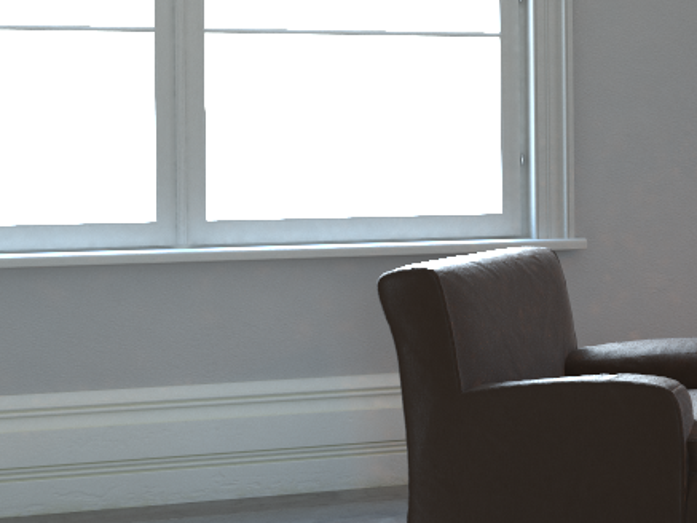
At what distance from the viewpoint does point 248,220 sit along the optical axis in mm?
4526

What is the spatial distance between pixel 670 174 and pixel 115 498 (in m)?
2.09

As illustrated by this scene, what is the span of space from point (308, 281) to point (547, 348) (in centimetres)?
103

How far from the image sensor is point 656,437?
312 centimetres

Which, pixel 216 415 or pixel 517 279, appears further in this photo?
pixel 216 415

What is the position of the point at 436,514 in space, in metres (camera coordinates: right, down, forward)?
(0.21, 0.60, 3.40)

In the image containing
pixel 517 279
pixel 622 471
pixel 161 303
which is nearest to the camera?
pixel 622 471

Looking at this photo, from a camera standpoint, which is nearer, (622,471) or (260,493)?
(622,471)

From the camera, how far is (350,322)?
458 centimetres

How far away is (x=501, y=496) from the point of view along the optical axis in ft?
10.9

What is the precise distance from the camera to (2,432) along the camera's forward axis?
14.3 ft

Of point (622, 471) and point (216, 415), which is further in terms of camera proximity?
point (216, 415)

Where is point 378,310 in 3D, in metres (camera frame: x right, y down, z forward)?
(0.10, 0.16, 4.59)

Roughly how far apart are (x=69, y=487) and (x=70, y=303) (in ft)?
1.79

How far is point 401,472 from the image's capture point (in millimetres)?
4603

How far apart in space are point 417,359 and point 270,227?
1.26 m

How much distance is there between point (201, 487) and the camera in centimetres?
448

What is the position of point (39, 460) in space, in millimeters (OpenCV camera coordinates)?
(-912, 585, 4372)

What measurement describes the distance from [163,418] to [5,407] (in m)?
0.46

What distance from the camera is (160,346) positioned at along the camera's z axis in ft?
14.6

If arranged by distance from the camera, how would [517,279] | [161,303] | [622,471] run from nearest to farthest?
1. [622,471]
2. [517,279]
3. [161,303]

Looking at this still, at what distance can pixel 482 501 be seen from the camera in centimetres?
333

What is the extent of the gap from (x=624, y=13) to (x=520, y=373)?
5.42 feet
